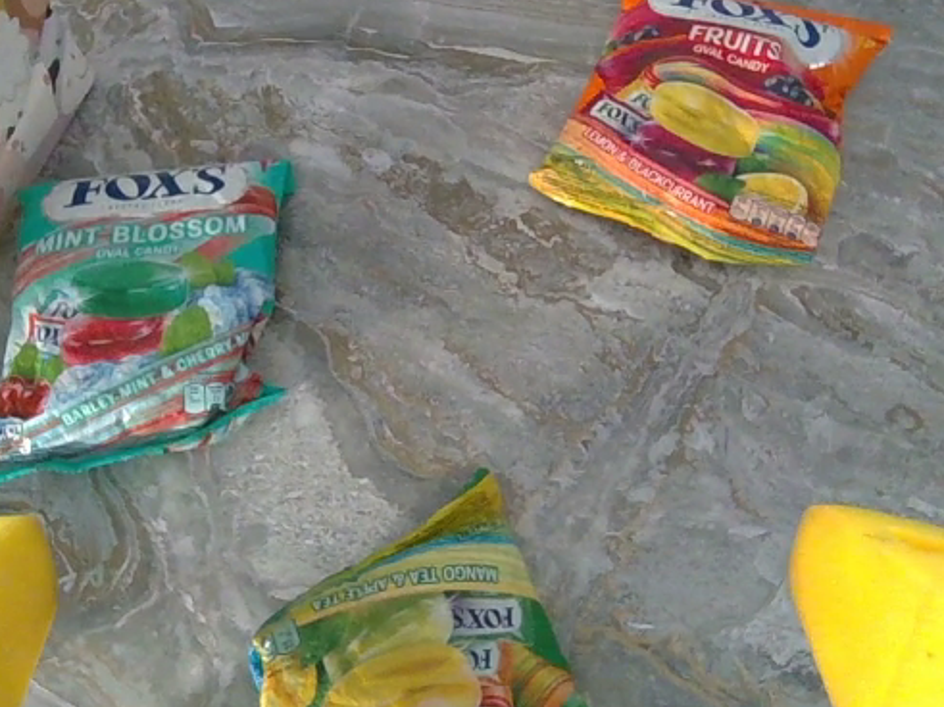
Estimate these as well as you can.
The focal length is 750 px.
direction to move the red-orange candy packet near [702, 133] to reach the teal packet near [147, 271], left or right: left
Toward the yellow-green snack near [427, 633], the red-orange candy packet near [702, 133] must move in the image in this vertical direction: down.
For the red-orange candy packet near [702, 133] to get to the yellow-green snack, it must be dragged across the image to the left.
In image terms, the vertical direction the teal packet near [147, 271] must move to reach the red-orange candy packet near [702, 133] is up.
